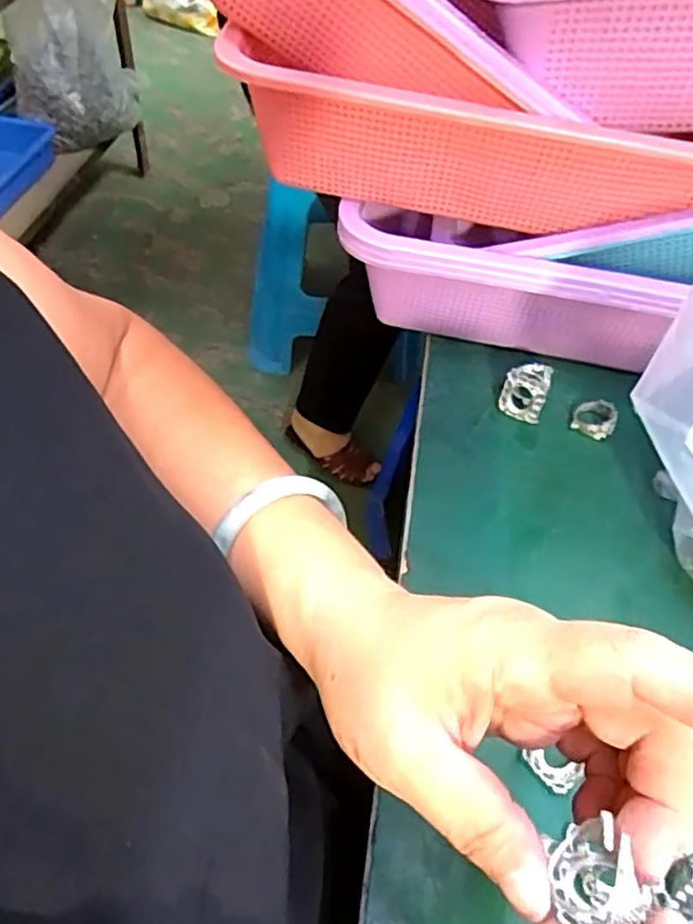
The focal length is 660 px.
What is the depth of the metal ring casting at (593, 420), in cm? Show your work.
Edge pixels: (570, 421), (617, 420)
True span: about 3.0 cm
Span in the image = sqrt((617 - 570)^2 + (421 - 420)^2) = 47 px
Distance from the camera = focal length * true span / span in the image = 660 * 3.0 / 47 = 42.1 cm
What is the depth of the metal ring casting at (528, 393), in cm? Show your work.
Edge pixels: (538, 362), (518, 421)
True span: about 3.9 cm
Span in the image = sqrt((538 - 518)^2 + (421 - 362)^2) = 62 px
Distance from the camera = focal length * true span / span in the image = 660 * 3.9 / 62 = 41.5 cm
